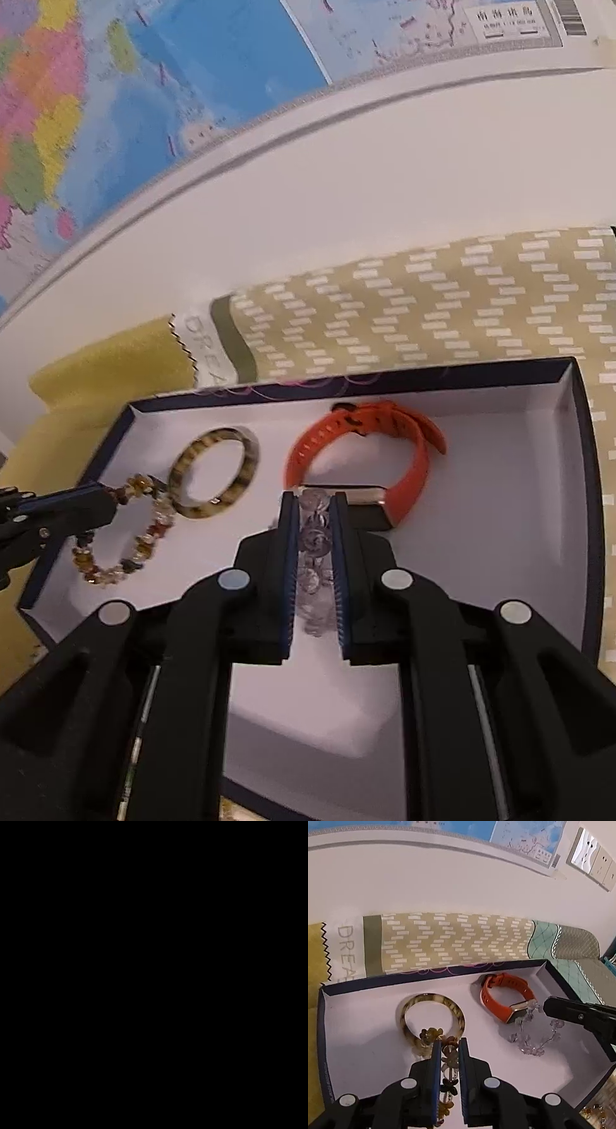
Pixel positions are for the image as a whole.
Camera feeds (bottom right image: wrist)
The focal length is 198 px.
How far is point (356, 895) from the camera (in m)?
0.195
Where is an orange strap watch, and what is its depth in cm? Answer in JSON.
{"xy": [499, 984], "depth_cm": 24.4}
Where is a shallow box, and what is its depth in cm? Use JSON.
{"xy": [357, 1032], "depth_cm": 16.4}
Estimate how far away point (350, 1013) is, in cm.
17.3
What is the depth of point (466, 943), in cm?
29.5
